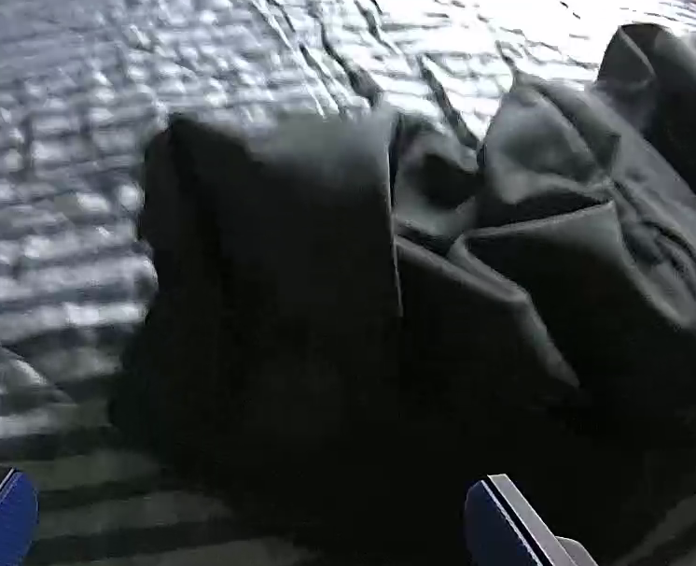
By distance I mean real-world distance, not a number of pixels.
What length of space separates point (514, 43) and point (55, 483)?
418 millimetres

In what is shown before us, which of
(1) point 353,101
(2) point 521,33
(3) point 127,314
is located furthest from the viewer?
(2) point 521,33

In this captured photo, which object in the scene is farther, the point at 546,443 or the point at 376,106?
the point at 376,106

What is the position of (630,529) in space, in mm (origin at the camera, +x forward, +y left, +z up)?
(196, -115, -93)

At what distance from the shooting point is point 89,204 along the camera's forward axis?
24.9 centimetres

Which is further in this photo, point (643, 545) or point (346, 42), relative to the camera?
point (346, 42)

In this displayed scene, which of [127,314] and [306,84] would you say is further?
[306,84]

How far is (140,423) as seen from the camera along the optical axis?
19.4 cm

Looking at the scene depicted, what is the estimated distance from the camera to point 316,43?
0.358 metres

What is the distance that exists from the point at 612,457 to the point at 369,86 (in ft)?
0.800

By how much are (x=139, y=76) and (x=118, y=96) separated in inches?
0.89

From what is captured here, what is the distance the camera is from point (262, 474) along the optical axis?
190 millimetres

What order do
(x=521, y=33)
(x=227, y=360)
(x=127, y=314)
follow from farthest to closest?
1. (x=521, y=33)
2. (x=127, y=314)
3. (x=227, y=360)

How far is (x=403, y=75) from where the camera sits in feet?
1.149

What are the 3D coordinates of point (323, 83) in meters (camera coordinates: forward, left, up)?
(0.330, 0.012, 0.117)

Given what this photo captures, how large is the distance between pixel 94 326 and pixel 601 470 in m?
0.204

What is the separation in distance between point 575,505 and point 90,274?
0.702 feet

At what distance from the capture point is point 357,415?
18.5cm

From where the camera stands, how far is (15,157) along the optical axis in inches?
10.22

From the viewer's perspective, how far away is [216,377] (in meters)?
0.182

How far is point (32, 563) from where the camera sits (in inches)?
6.15

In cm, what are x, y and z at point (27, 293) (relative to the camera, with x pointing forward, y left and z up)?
(21.5, 13.2, -0.3)

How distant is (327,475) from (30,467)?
0.105m
